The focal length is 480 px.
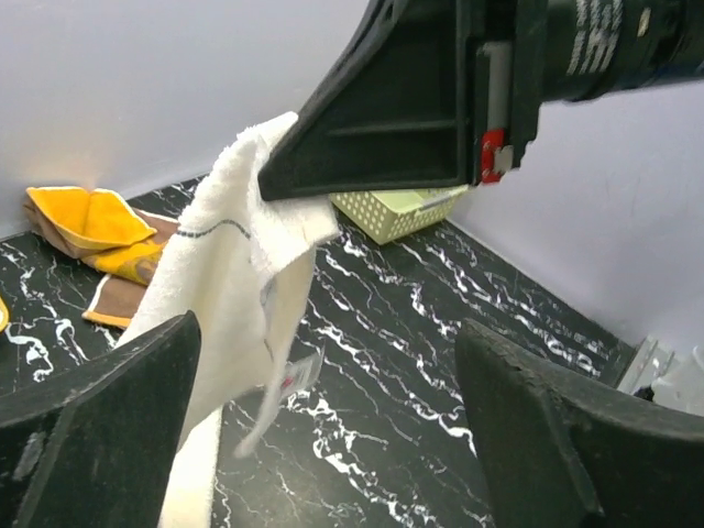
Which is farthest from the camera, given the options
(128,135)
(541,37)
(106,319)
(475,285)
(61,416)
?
(475,285)

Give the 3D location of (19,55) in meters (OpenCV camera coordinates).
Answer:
(-0.390, -0.245, 0.536)

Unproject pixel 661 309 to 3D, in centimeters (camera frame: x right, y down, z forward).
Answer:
(51.1, 7.6, 80.2)

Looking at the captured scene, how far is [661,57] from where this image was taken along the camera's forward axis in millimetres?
180

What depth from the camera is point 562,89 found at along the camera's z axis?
18.1 centimetres

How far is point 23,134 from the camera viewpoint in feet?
1.942

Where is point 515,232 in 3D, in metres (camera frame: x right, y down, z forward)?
(0.308, -0.059, 0.915)

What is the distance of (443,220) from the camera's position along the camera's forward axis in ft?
3.090

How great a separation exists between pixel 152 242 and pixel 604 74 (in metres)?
0.633

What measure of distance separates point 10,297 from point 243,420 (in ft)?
1.081

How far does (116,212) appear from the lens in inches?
26.66

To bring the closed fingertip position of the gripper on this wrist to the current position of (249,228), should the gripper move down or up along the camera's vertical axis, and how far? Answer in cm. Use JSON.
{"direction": "up", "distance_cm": 3.5}

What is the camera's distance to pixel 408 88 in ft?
0.576

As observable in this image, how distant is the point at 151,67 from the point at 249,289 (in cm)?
59.7

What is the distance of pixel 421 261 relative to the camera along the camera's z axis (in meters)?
0.831

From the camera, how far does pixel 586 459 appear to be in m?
0.073

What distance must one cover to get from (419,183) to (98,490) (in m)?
0.144

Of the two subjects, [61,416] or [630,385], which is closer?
[61,416]

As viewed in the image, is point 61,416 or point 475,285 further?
point 475,285

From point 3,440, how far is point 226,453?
0.485m

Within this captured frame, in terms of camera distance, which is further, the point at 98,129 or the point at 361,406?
the point at 98,129

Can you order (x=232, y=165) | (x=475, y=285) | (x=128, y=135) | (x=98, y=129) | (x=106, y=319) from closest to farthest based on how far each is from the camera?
(x=232, y=165) < (x=106, y=319) < (x=98, y=129) < (x=128, y=135) < (x=475, y=285)

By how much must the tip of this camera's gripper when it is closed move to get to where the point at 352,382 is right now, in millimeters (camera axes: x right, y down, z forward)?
(9, 132, 463)

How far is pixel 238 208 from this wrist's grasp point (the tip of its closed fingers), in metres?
0.075

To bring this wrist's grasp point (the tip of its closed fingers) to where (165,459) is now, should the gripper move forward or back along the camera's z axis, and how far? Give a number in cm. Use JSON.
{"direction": "back", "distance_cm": 2.9}

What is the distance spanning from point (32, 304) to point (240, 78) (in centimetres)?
47.9

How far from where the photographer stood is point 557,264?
88.9cm
